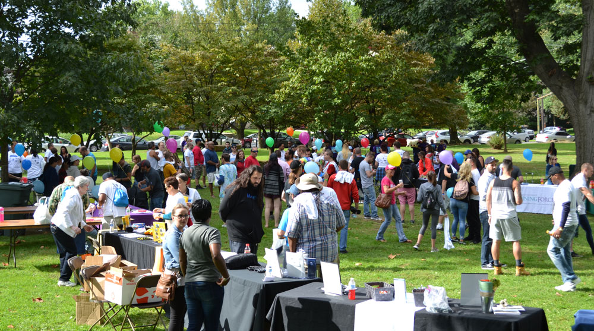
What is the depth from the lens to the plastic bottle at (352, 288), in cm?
477.0
